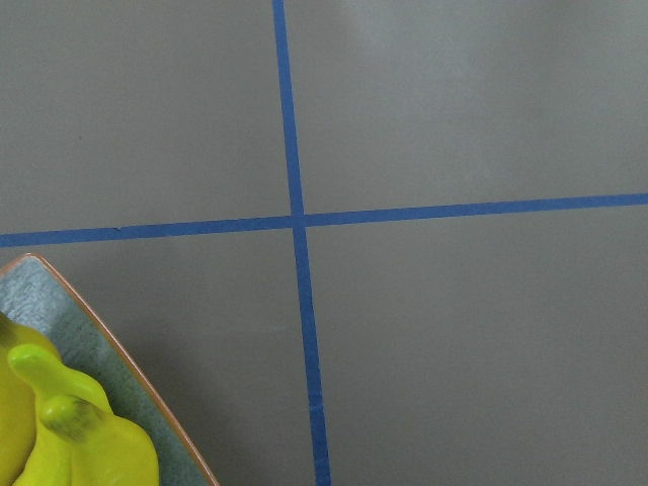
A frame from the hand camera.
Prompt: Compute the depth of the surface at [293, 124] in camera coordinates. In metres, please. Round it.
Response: 0.39 m

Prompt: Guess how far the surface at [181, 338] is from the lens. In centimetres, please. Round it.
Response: 33 cm

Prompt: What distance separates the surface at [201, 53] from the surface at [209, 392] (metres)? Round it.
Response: 0.28 m

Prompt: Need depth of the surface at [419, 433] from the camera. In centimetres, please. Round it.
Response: 33 cm

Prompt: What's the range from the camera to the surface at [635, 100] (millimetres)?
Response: 435 mm

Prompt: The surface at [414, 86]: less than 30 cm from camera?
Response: No

